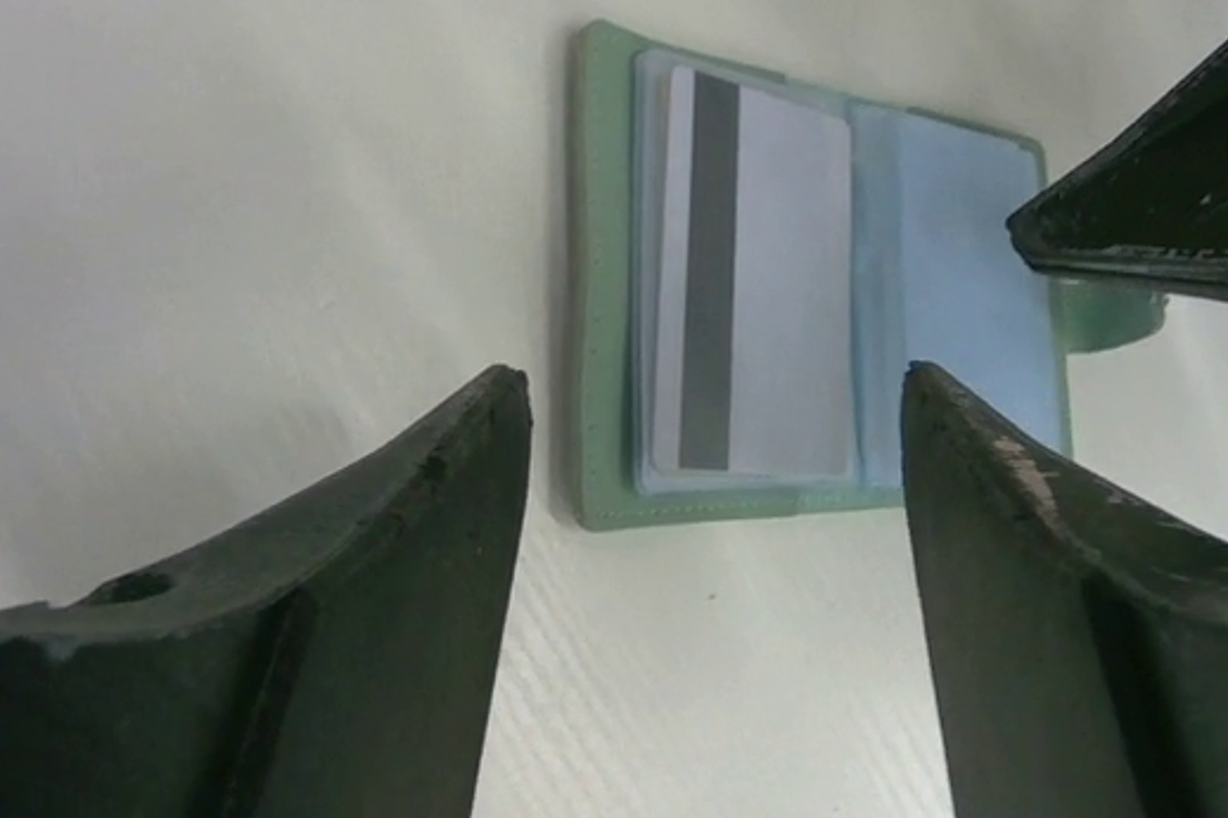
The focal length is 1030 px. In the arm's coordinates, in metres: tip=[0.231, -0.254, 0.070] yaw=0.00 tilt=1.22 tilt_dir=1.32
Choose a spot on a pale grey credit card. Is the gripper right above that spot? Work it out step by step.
Pale grey credit card: at (755, 373)
Going straight down, the gripper lands at: (532, 424)
Offset right in the picture ≈ 0.048 m
Offset up in the picture ≈ 0.013 m
Picture right, in the arm's axes = (cos(yaw), sin(yaw)) = (cos(0.00), sin(0.00)) = (1.000, 0.000)
Picture up, in the arm's axes = (-sin(yaw), cos(yaw)) = (0.000, 1.000)
Move = offset right · picture right + offset up · picture up = 0.048 · (1.000, 0.000) + 0.013 · (0.000, 1.000) = (0.048, 0.013) m
Goal = tip + move = (0.231, -0.254) + (0.048, 0.013) = (0.279, -0.241) m
Length of the move = √(0.048² + 0.013²) = 0.050 m
Lined up (within 0.02 m)? 0.050 ≥ 0.02, so no
